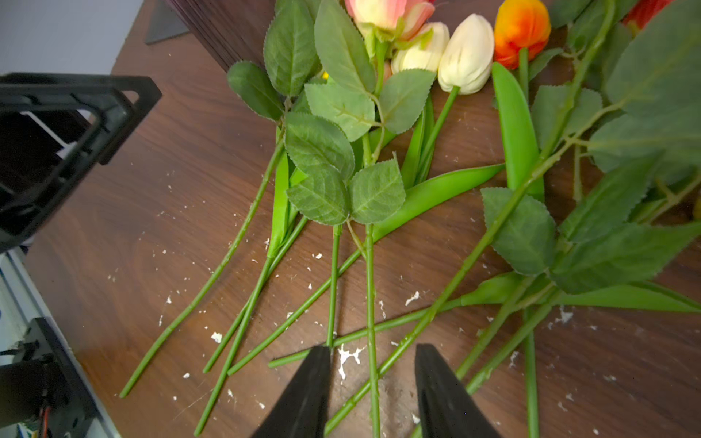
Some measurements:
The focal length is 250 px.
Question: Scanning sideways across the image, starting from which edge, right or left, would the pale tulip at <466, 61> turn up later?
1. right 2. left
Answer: 2. left

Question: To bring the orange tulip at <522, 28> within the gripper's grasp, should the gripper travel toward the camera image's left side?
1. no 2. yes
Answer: 1. no

